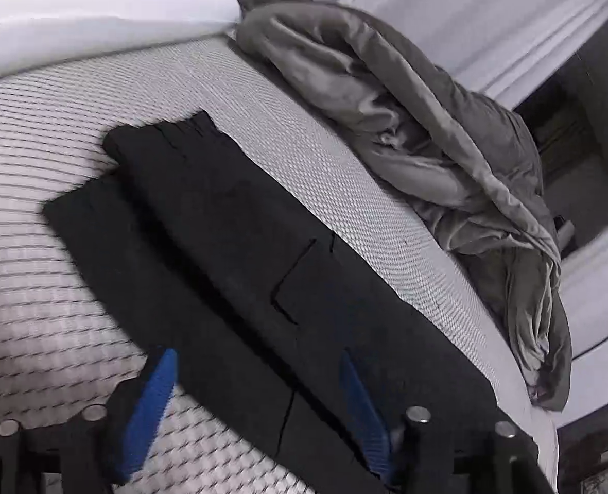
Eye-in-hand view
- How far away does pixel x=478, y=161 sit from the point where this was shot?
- 22.1 in.
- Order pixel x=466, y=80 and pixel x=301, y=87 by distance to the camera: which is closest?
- Pixel x=301, y=87.
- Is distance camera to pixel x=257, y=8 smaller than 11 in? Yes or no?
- No.
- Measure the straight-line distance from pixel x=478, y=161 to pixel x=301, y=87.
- 14.9 in.
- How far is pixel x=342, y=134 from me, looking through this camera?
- 24.6 in.
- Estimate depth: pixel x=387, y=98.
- 22.0 in.
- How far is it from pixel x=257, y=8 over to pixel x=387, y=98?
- 12.0 in.
